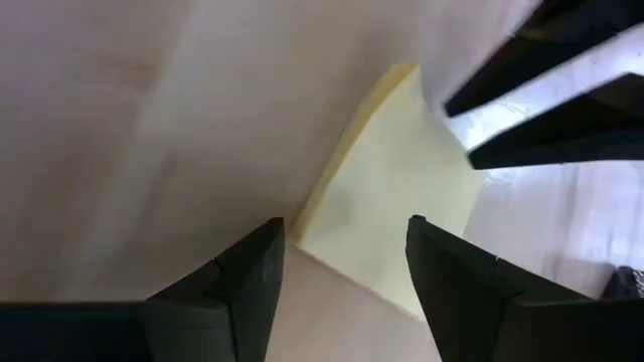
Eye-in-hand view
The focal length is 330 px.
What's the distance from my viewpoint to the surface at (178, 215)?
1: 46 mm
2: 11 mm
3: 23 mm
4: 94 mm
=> 4
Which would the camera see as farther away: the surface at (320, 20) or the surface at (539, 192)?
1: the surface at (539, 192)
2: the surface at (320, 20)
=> 1
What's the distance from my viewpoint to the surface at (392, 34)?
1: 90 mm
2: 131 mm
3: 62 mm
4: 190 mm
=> 2
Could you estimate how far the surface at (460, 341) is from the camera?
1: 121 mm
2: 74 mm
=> 2
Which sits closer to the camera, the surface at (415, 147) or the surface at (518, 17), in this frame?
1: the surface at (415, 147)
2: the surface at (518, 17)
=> 1
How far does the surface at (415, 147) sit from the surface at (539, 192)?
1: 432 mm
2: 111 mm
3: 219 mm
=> 2
